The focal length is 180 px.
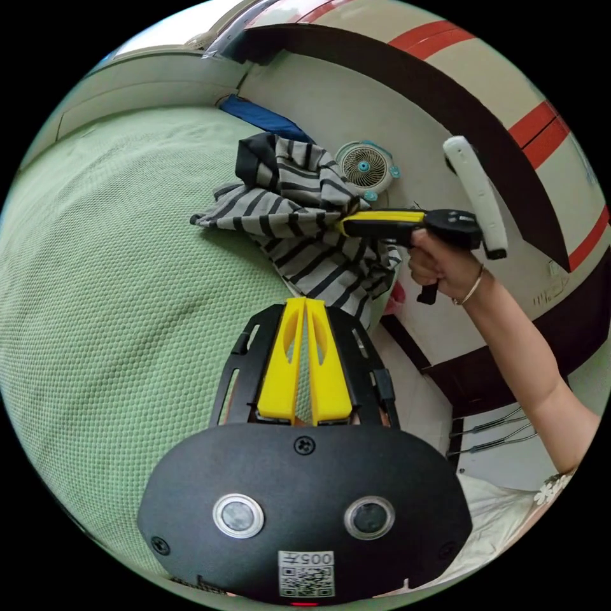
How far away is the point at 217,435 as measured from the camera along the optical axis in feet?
0.152

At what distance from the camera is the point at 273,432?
0.161 ft

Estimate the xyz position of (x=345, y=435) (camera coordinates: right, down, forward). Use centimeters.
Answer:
(1.2, 4.0, 4.9)

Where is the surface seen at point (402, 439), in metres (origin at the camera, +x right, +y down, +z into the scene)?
(0.032, 0.044, 0.046)

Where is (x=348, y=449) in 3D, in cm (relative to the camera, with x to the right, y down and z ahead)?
(1.3, 4.3, 4.5)

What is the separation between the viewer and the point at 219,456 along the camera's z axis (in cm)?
4.0

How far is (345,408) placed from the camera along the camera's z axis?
6.4 cm

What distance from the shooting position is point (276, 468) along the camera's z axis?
40 millimetres

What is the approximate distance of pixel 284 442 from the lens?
0.047 m

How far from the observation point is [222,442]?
1.75 inches

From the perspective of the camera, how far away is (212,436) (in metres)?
0.046

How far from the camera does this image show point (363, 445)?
0.046m
